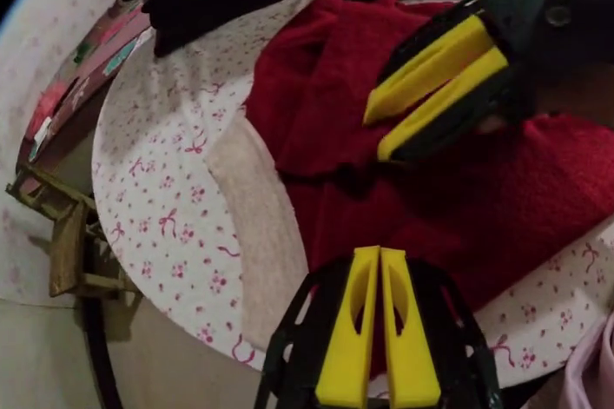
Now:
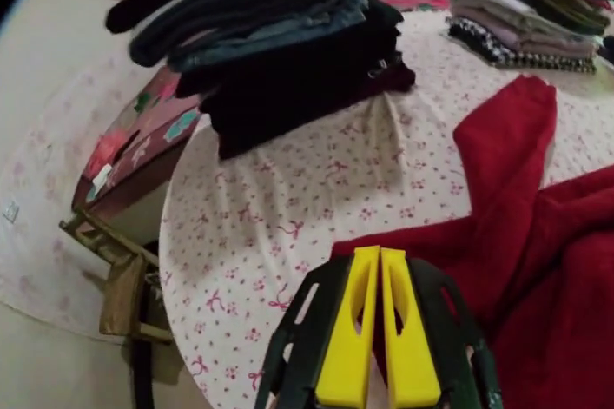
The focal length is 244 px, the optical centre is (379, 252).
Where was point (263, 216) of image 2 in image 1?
[189, 86]
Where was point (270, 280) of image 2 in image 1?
[188, 131]
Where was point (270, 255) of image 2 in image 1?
[191, 113]
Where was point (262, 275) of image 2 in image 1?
[181, 130]
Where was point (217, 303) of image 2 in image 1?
[138, 167]
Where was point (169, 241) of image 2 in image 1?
[102, 138]
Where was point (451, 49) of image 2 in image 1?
out of view
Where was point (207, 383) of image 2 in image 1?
[123, 247]
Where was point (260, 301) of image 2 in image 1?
[177, 151]
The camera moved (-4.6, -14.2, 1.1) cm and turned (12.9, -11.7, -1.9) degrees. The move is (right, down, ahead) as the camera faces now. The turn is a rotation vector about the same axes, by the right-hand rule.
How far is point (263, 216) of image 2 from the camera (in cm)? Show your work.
Match in image 1: (189, 86)
Lens distortion: too large to triangulate
Depth ≈ 35.4 cm
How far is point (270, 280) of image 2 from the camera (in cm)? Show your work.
Match in image 1: (188, 131)
Lens distortion: too large to triangulate
Depth ≈ 30.7 cm
